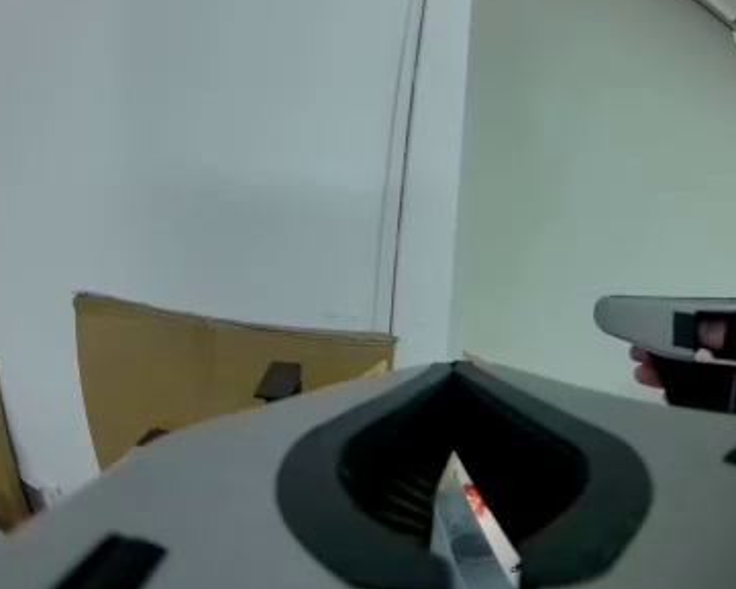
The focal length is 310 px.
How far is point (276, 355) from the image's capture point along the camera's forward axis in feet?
1.74

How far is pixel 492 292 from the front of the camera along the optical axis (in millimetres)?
705

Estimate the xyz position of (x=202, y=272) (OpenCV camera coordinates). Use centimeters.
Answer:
(-29.5, -3.0, 54.6)

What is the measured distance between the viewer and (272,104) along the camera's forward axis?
1.626ft

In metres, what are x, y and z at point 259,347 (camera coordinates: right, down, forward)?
(-0.178, 0.090, 0.528)

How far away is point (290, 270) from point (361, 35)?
1.528 ft

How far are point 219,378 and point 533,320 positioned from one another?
2.288 ft

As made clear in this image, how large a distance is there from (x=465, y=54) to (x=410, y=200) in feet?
1.03

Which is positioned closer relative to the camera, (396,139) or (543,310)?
(396,139)

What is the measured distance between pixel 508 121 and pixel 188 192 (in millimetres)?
734

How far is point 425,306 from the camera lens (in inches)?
20.47

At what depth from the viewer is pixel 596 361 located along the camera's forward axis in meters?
0.75

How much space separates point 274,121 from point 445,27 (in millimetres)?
374

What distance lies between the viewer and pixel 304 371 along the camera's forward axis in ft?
1.74

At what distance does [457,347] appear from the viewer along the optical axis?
0.72 meters

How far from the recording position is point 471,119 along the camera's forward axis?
24.80 inches

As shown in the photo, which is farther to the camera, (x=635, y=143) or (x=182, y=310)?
(x=635, y=143)

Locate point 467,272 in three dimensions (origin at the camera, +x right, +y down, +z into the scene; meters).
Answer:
(0.231, -0.048, 0.695)

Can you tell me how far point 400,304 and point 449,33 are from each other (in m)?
0.52

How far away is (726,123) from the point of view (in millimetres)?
620
